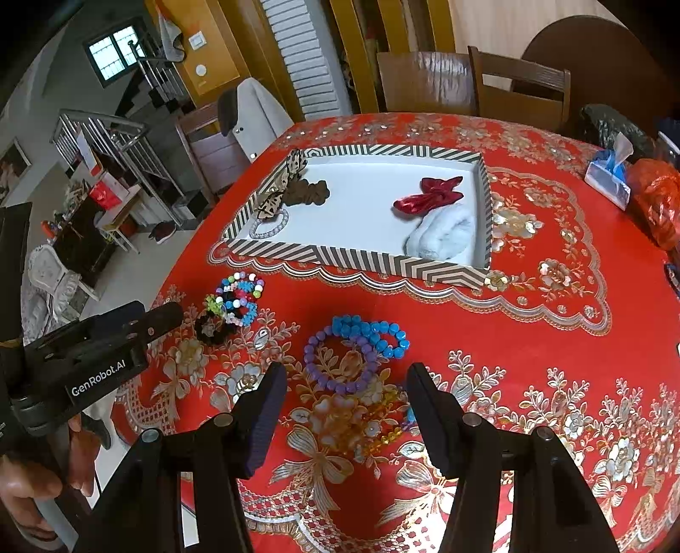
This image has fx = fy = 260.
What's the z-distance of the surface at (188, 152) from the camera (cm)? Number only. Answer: 84
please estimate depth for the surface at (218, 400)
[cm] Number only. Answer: 25
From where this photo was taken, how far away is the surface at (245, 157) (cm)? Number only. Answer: 86
